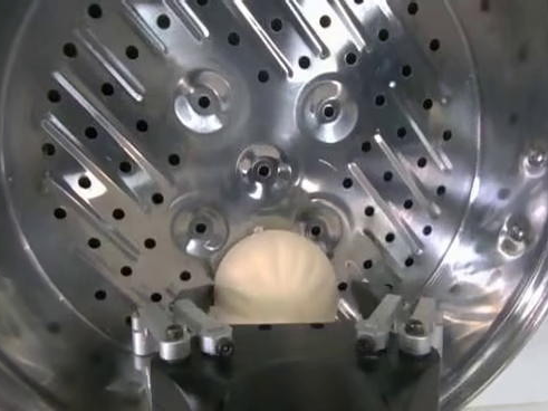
Compared with the spot at pixel (x=178, y=99), is the spot at pixel (x=395, y=331) farther from the camera? Write 1 for yes and 0 for no. 0
From where the camera stands, is the spot at pixel (x=252, y=249) or the perforated tray @ (x=140, y=134) closer? Closer: the perforated tray @ (x=140, y=134)
Distance between the perforated tray @ (x=140, y=134) and the spot at pixel (x=326, y=95) please ~10.7 centimeters
I'd like the distance from the camera to the spot at pixel (x=384, y=225). Depth: 23.9 centimeters.
